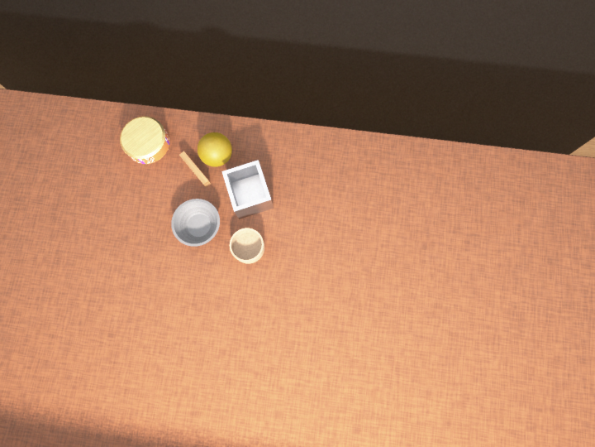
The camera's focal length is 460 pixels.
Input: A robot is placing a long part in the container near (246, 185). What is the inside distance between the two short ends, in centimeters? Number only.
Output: 6.3
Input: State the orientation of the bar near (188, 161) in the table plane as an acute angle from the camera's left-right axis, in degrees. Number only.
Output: 50
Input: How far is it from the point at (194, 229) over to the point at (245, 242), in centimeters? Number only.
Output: 9.5
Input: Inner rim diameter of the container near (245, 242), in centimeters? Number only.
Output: 5.3
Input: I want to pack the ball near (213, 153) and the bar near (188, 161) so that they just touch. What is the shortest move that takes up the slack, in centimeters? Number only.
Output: 1.5
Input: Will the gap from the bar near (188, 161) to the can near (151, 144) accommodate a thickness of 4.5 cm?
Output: No.
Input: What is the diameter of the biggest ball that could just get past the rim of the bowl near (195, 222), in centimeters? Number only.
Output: 7.8
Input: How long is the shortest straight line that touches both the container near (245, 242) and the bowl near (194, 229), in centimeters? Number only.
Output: 2.7
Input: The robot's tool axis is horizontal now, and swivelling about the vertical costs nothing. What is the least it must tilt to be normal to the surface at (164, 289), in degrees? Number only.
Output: 90
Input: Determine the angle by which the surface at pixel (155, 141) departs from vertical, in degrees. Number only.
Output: 89
